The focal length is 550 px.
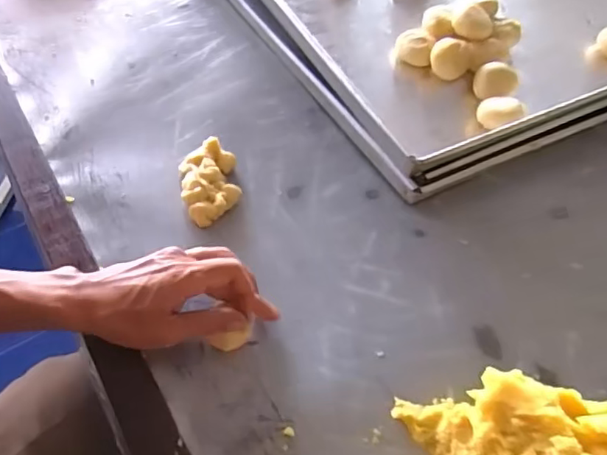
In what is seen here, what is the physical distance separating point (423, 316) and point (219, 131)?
26.3 cm

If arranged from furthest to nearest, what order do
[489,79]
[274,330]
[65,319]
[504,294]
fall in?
[489,79] → [504,294] → [274,330] → [65,319]

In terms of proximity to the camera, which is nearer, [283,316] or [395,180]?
[283,316]

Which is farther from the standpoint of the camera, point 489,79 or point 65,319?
point 489,79

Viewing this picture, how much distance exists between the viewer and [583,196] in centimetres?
57.1

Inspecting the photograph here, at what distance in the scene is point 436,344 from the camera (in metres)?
0.470

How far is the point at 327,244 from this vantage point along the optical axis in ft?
1.669

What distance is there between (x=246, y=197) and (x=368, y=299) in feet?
0.462

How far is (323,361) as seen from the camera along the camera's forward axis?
450 mm

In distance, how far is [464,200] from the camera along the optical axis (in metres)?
0.553

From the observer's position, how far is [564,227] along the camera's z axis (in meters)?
0.551

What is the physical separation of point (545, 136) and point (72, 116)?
0.463 metres

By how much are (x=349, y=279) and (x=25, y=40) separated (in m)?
0.477

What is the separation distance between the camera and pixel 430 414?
43.5 cm

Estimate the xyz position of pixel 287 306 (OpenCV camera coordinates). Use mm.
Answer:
(-18, 64, 468)

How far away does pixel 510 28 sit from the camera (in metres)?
0.608

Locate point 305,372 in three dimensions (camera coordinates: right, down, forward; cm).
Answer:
(-0.4, 11.0, 44.0)

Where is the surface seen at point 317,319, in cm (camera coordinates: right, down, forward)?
(0.7, 7.4, 46.9)

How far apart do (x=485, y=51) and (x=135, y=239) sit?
391mm

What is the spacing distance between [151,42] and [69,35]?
104 millimetres

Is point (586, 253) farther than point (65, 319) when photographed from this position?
Yes

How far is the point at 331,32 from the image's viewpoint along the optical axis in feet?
1.992

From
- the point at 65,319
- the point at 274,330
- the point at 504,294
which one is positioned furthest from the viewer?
the point at 504,294
